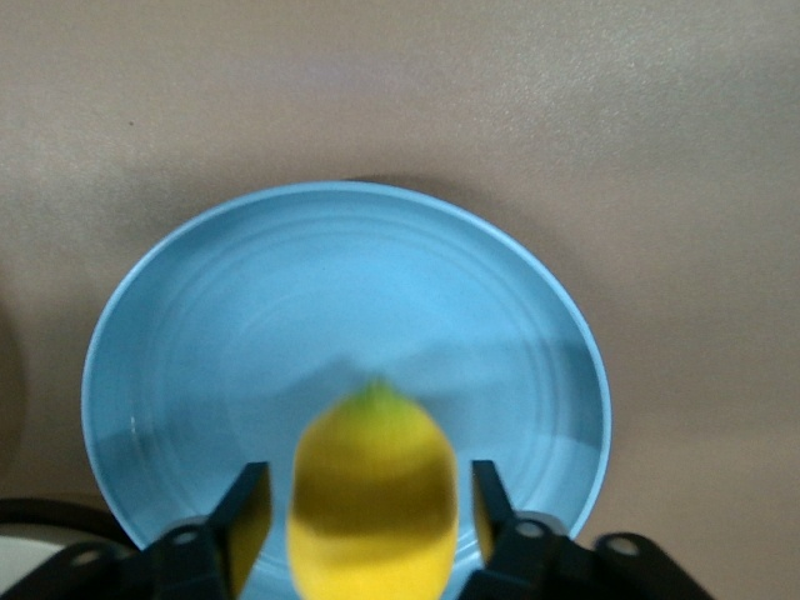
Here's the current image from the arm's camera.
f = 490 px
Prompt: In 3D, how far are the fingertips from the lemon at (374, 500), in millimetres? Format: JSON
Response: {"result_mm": 24}

